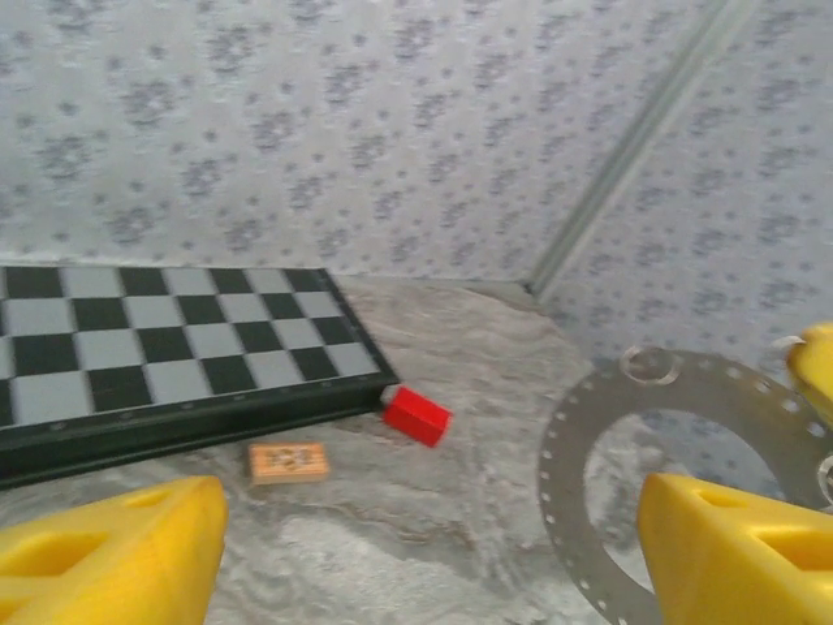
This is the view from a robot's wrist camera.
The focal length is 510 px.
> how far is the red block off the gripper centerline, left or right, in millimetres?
13 millimetres left.
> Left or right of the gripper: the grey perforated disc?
Right.
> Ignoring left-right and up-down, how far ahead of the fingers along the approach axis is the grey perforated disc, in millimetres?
117 millimetres.
